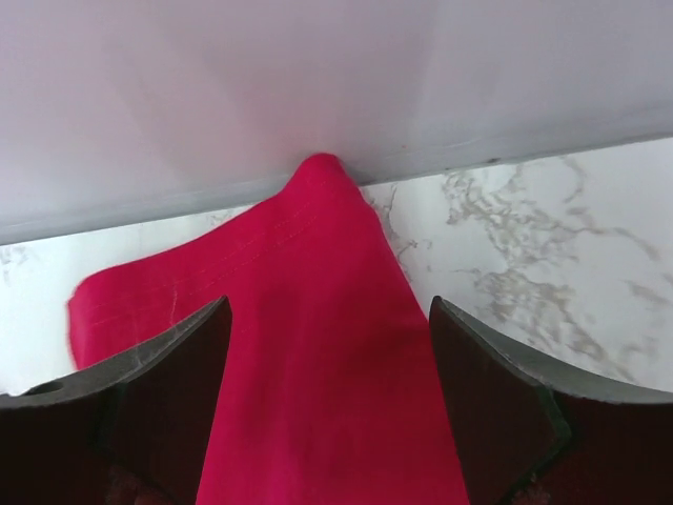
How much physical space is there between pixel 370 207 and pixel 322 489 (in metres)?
0.109

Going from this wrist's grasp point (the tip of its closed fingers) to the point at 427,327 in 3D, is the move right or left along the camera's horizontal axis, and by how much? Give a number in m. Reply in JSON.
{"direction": "right", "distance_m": 0.037}

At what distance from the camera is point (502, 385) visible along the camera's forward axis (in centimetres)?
8.7

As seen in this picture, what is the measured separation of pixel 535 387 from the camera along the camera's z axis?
74 mm

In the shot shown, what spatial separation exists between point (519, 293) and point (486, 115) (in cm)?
7.0

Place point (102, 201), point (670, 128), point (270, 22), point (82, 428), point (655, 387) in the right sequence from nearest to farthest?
point (82, 428) → point (270, 22) → point (655, 387) → point (670, 128) → point (102, 201)

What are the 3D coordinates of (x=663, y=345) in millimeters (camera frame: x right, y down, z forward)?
(113, 32, 140)

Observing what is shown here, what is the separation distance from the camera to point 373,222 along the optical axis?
171 mm

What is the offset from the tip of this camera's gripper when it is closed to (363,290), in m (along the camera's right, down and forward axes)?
(0.013, -0.006, 0.010)

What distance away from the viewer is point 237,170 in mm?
184

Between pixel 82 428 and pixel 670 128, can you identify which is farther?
pixel 670 128

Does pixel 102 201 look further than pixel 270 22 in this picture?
Yes

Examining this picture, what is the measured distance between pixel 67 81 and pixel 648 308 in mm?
210

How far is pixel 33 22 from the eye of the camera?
110 millimetres

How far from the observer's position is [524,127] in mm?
168

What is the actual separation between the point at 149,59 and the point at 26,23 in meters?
0.030

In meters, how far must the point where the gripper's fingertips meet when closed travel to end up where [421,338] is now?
0.036

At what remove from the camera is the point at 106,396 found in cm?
7.0

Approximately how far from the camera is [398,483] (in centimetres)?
13.8

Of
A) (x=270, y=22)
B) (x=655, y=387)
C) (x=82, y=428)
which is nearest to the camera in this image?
(x=82, y=428)

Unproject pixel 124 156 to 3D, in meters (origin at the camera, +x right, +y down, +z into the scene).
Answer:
(-0.086, -0.040, 0.168)

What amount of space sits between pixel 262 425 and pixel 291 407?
14 mm

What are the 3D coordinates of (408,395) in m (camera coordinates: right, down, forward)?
(0.027, 0.051, 0.148)

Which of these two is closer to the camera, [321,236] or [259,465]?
[259,465]

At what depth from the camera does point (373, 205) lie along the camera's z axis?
180 millimetres

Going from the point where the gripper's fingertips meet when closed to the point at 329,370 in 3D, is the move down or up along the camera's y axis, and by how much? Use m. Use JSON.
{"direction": "down", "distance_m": 0.023}

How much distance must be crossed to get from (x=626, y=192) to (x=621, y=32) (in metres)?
0.061
